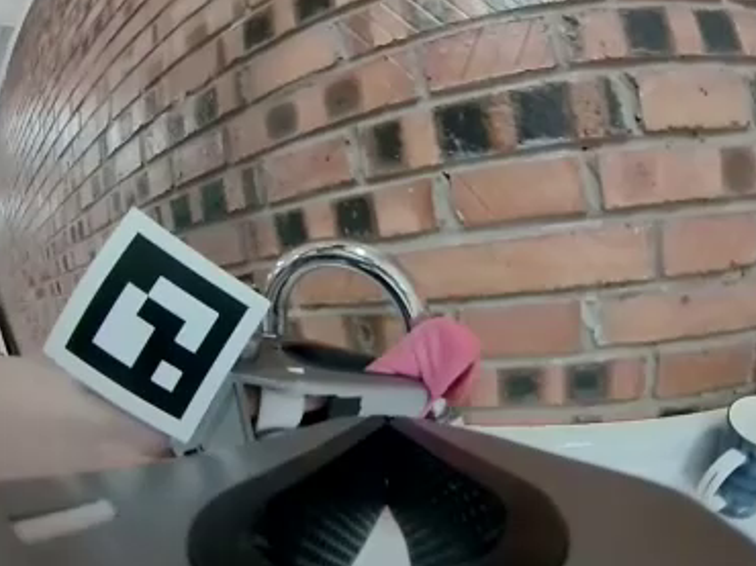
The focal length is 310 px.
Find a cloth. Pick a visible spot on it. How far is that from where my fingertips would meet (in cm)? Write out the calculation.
Where the fingertips would meet: at (367, 415), depth ≈ 10.7 cm
Cloth: at (438, 354), depth ≈ 18.9 cm
Forward = object depth - fingertip depth = 18.9 - 10.7 = 8.2 cm
Right of the fingertips ≈ 3.9 cm
Down from the fingertips ≈ 0.0 cm
Total distance = √(forward² + right² + down²) = √(8.2² + 3.9² + 0.0²) = 9.1 cm
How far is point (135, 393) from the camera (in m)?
0.088
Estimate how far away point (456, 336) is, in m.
0.191
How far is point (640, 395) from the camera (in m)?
0.235
